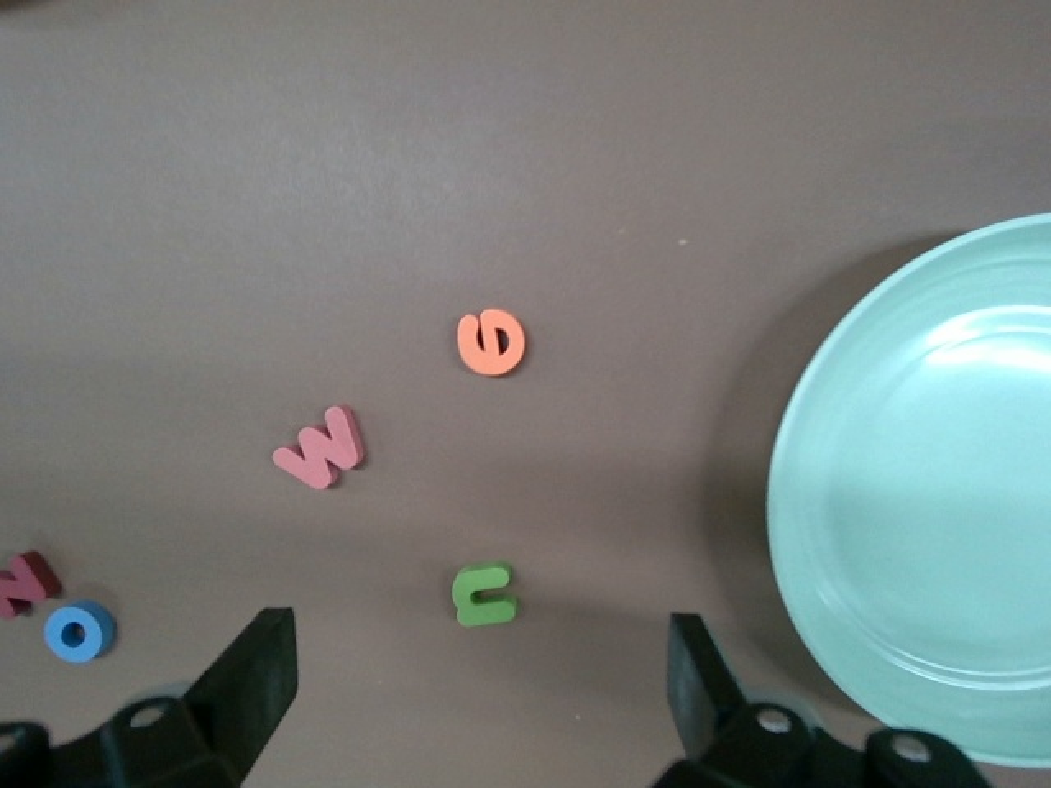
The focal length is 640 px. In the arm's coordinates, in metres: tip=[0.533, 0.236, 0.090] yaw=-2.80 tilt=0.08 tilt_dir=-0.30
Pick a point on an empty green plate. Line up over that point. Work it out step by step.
Empty green plate: pixel (920, 491)
Where the gripper would land: (515, 526)
Gap right in the picture ≈ 0.157 m
Gap up in the picture ≈ 0.015 m
Picture right, in the arm's axes = (cos(yaw), sin(yaw)) = (cos(-2.80), sin(-2.80)) = (-0.942, -0.335)
Picture up, in the arm's axes = (-sin(yaw), cos(yaw)) = (0.335, -0.942)
Move = gap right · picture right + gap up · picture up = 0.157 · (-0.942, -0.335) + 0.015 · (0.335, -0.942) = (-0.143, -0.067) m
Goal = tip + move = (0.533, 0.236) + (-0.143, -0.067) = (0.390, 0.169) m
Distance to move = √((-0.143)² + (-0.067)²) = 0.158 m
Lined up already (within 0.02 m)? 0.158 ≥ 0.02, so no
